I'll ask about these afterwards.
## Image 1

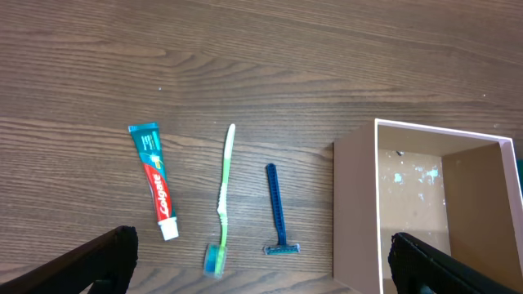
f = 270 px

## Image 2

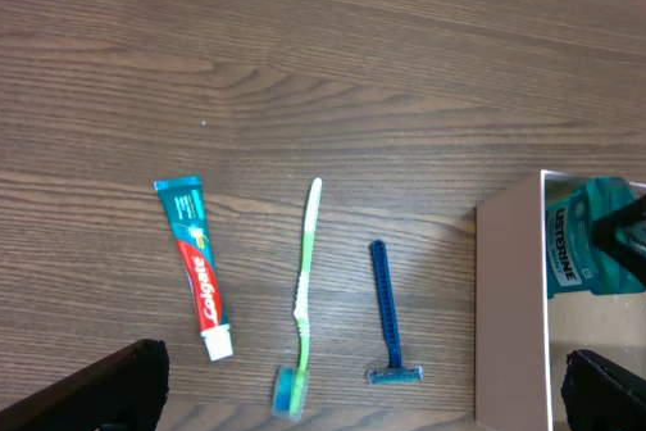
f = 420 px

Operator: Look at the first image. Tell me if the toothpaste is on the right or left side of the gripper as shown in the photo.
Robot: left
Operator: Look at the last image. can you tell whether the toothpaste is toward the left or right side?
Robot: left
